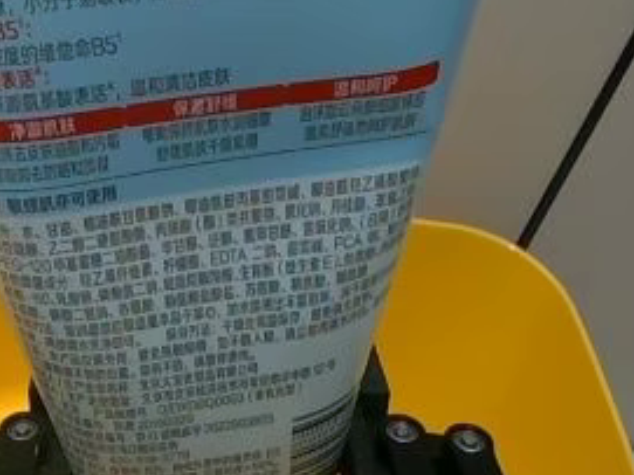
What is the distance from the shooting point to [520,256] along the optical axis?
0.30 m

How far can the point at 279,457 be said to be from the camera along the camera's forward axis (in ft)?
0.47

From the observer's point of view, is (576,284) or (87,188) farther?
(576,284)

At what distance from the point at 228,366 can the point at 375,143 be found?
38 millimetres

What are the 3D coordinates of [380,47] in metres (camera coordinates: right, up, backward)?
(0.006, 0.020, -0.099)

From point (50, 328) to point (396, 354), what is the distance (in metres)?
0.23

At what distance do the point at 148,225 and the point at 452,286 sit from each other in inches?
8.70

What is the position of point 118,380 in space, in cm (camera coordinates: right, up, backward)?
(-2.7, -1.9, -12.4)

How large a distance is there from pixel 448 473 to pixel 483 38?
5.71 inches

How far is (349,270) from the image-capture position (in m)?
0.12

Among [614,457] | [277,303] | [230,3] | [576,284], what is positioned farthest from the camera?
[576,284]

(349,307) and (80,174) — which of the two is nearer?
(80,174)

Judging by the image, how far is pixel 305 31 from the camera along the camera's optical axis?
0.308ft

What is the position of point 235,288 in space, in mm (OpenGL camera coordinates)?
(-11, -6, -117)

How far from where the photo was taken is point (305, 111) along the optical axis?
101mm

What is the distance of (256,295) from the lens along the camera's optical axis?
0.392 ft

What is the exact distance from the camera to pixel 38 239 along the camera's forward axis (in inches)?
4.11

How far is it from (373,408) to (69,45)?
0.307 ft

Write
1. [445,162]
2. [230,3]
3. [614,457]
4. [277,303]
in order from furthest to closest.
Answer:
[445,162] > [614,457] > [277,303] > [230,3]

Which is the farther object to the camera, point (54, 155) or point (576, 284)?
point (576, 284)

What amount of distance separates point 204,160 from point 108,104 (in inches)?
0.54

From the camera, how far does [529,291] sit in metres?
0.30

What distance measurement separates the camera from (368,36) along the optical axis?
97 millimetres
